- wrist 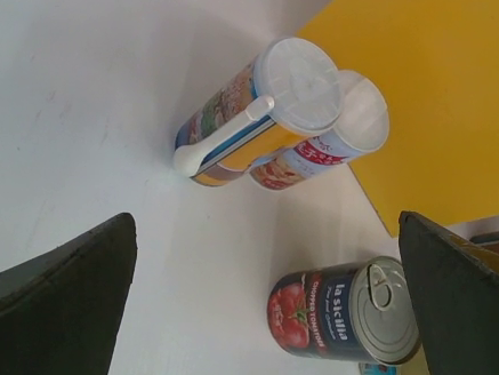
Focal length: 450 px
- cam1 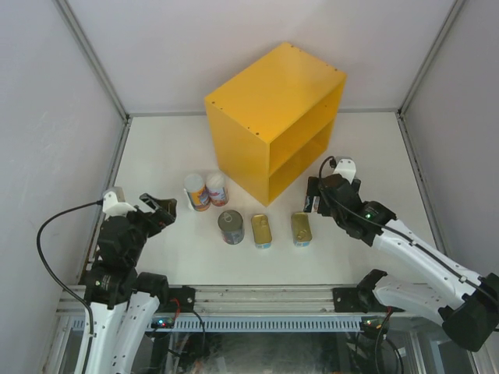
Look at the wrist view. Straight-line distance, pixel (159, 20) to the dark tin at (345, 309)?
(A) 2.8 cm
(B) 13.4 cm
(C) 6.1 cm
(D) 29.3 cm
D
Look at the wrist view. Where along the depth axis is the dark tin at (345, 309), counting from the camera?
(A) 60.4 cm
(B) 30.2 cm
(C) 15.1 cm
B
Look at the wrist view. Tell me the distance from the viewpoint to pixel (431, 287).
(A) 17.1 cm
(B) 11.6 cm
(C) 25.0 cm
B
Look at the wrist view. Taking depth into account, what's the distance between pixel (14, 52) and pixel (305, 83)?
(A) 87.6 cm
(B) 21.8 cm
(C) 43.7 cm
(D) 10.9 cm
B
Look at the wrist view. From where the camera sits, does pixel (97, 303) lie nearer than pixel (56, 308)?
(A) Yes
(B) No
B
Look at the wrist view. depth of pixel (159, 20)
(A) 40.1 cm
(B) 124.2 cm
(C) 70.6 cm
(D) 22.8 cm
A
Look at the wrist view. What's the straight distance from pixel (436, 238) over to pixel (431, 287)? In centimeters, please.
1.4 cm
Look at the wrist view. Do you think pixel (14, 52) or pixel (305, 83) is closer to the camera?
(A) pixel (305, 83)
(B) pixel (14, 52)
A
